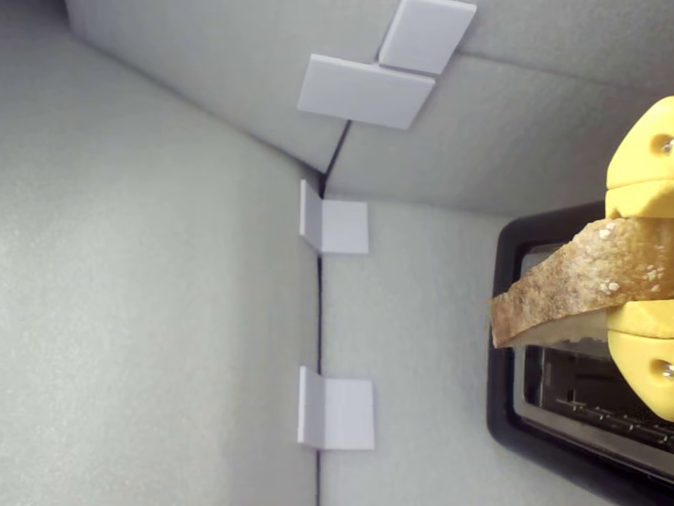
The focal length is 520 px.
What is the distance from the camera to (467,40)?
455 millimetres

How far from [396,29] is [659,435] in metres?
0.369

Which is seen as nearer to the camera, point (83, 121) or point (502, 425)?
point (83, 121)

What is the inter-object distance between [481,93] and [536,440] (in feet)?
1.076

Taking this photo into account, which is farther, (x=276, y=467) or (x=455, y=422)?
(x=455, y=422)

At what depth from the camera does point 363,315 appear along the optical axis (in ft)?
2.017

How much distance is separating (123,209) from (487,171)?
42.5cm

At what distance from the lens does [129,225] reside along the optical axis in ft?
1.312

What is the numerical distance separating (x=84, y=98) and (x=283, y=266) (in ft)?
0.790

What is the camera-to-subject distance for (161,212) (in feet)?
1.412

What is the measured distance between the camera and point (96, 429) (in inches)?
12.53

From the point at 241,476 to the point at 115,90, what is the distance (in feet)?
1.098

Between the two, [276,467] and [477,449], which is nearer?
[276,467]

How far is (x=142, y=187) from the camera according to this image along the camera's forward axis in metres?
0.425

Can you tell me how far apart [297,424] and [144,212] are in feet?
0.784

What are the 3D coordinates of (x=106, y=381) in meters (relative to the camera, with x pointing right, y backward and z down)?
(-0.150, -0.335, 0.083)

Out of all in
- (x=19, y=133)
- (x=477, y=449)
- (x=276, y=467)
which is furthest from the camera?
(x=477, y=449)

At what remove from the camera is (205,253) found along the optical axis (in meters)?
0.453

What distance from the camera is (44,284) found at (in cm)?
32.6

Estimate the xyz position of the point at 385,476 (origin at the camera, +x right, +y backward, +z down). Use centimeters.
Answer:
(5.0, -53.9, 23.2)

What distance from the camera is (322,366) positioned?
576mm

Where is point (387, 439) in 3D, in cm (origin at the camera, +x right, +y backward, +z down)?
(5.5, -55.8, 20.1)

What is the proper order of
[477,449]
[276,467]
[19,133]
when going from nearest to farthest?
[19,133] < [276,467] < [477,449]
